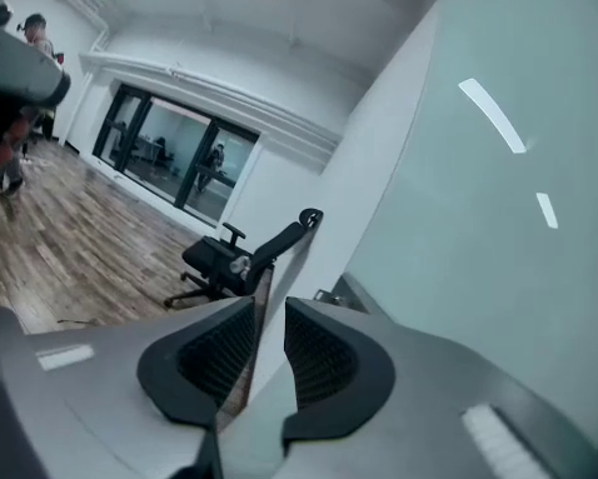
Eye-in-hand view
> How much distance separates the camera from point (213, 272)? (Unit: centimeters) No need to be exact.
114 centimeters
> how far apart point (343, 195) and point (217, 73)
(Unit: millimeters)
2644 millimeters
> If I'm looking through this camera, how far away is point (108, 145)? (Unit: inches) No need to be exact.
90 inches
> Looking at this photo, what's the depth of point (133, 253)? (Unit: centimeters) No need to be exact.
137 centimeters
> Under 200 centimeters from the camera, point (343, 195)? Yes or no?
Yes
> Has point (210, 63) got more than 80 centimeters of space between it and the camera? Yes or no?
Yes
